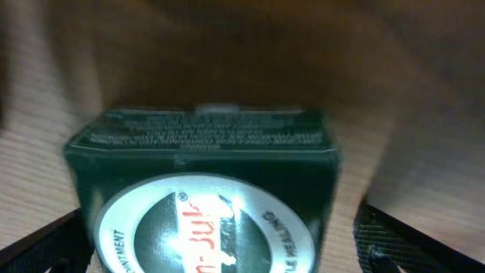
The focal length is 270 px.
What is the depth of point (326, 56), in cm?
7.0
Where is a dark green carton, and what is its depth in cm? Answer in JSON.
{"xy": [205, 183], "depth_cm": 5.8}
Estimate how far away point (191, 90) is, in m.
0.076
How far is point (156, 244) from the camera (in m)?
0.068
